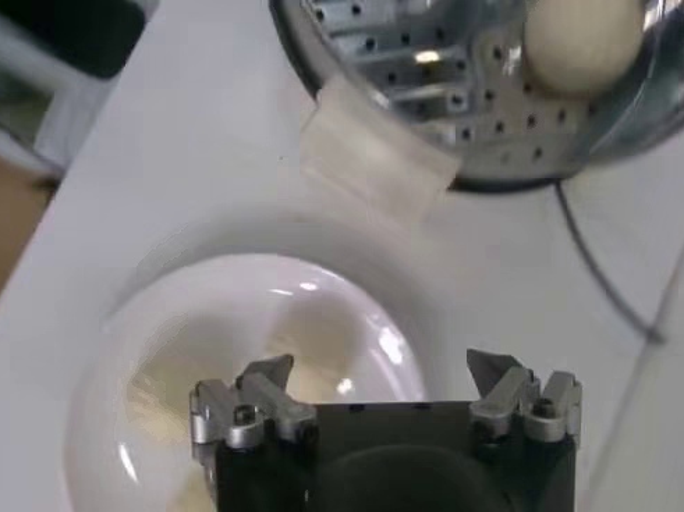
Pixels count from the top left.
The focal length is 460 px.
### Give a pixel on the plate, and its distance along the optical axis in inches.
(156, 348), 16 inches

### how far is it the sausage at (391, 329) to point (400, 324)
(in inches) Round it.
not in the image

### Give the pixel coordinates of the steamer.
(479, 127)

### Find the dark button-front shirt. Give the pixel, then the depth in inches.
dark button-front shirt not found

